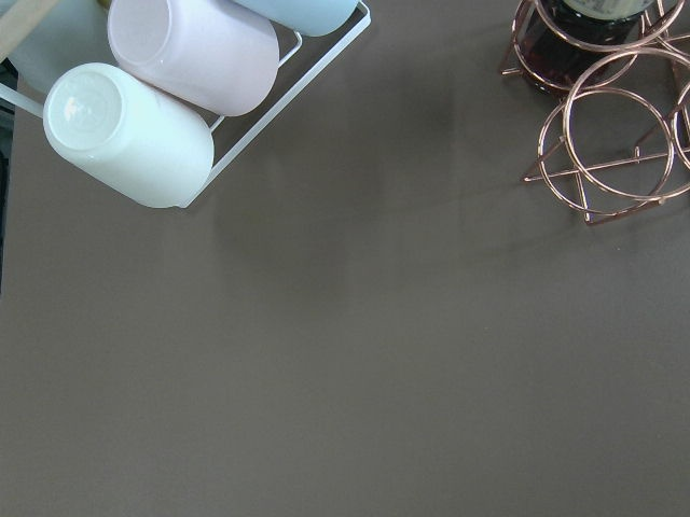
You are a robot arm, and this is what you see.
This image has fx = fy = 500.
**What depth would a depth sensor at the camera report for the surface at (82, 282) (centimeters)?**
44.4 cm

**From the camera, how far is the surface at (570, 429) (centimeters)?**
39.0 cm

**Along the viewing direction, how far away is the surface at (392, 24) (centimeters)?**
42.1 cm

